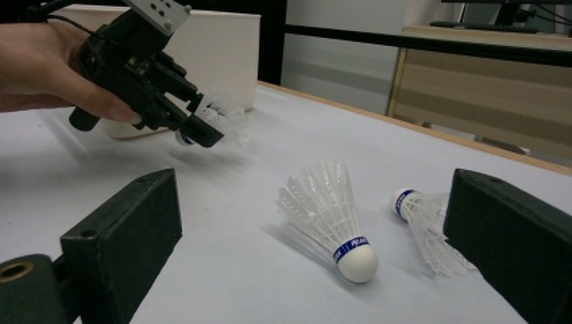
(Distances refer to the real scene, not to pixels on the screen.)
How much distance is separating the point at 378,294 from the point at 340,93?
158.0 cm

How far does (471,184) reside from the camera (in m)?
0.083

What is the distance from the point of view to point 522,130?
1191 millimetres

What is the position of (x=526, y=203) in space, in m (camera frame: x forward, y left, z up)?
(0.071, -0.059, -0.010)

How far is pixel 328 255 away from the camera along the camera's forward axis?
0.211 metres

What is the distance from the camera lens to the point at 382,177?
0.317 meters

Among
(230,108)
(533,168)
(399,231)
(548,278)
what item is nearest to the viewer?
(548,278)

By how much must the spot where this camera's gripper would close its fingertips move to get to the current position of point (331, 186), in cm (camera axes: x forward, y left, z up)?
(9.7, -2.4, -1.2)

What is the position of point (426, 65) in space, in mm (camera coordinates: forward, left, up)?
(1352, -656, 445)

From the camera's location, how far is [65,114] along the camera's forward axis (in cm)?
43.7

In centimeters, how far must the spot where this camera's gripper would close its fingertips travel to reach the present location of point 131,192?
6.1

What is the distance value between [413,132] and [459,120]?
108.8 centimetres

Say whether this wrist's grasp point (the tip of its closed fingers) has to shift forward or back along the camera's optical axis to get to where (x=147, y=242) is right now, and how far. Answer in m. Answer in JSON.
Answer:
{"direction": "back", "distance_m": 0.040}

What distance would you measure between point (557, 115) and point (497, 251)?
1436mm

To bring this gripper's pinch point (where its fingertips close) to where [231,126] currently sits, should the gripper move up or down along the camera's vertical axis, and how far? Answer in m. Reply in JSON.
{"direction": "up", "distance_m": 0.044}

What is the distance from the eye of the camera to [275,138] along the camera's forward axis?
40.1 cm

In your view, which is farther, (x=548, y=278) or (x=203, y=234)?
(x=203, y=234)

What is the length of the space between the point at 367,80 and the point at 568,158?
88.6 centimetres

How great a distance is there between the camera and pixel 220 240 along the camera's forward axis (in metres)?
0.219

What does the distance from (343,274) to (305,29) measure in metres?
1.357

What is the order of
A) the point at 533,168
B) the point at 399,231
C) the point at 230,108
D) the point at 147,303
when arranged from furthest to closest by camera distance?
the point at 533,168
the point at 230,108
the point at 399,231
the point at 147,303

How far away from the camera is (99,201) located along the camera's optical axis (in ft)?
0.830

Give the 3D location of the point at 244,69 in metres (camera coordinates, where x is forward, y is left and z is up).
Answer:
(0.449, 0.062, 0.141)

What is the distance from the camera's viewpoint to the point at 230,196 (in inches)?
10.73

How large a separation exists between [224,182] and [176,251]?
0.321 feet

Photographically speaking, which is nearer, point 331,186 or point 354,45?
point 331,186

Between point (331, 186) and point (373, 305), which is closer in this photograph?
point (373, 305)
